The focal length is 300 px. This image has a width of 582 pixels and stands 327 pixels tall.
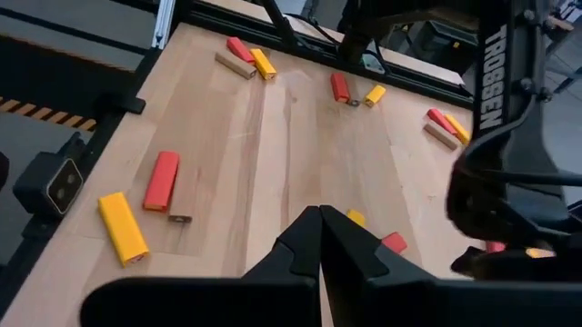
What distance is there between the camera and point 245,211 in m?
0.352

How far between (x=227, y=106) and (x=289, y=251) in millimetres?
416

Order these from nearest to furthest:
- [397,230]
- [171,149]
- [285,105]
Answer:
[171,149] → [397,230] → [285,105]

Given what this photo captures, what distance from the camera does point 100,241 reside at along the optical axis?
0.924 feet

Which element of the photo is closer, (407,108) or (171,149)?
(171,149)

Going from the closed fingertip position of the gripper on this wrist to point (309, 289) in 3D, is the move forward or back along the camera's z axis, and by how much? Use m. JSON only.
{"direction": "back", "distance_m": 0.075}

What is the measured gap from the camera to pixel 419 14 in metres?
0.351

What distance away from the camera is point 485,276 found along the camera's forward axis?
203mm

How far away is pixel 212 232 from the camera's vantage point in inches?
12.71

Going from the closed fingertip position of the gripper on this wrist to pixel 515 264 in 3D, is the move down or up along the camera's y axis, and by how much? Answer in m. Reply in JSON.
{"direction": "down", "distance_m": 0.047}

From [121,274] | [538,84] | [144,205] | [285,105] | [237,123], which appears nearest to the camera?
[538,84]

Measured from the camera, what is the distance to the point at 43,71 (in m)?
1.421

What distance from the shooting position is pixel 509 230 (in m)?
0.194

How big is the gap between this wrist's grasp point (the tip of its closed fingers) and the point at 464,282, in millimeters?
75

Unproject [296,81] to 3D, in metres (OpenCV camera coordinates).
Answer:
(0.007, -0.160, 0.561)

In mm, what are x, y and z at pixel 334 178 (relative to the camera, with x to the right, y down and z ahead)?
(61, 20, 432)

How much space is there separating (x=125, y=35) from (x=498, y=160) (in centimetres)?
213.9

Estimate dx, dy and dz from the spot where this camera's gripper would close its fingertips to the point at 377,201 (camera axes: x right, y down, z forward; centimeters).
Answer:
(11.4, 3.4, 32.1)

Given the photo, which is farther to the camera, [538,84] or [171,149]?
[171,149]

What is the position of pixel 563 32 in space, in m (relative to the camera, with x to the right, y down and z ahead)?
(2.554, -1.256, 2.750)

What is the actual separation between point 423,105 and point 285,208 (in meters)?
0.458

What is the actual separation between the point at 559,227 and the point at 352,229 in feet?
0.639

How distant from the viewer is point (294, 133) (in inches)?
18.36

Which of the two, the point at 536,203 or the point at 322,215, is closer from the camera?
the point at 322,215

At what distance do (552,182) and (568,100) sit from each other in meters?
4.691

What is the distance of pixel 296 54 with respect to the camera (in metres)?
0.615

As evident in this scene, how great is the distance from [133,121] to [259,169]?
177 mm
